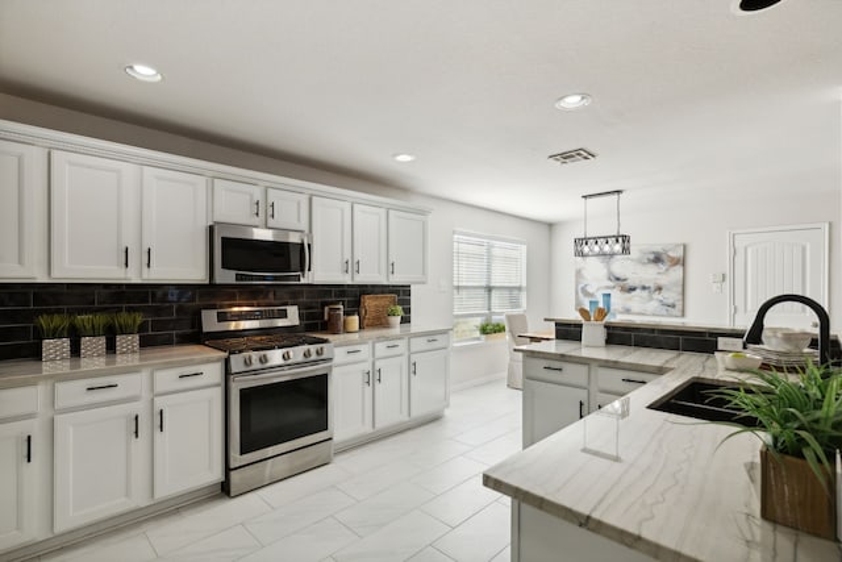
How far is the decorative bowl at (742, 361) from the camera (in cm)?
211.7
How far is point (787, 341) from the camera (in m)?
1.918
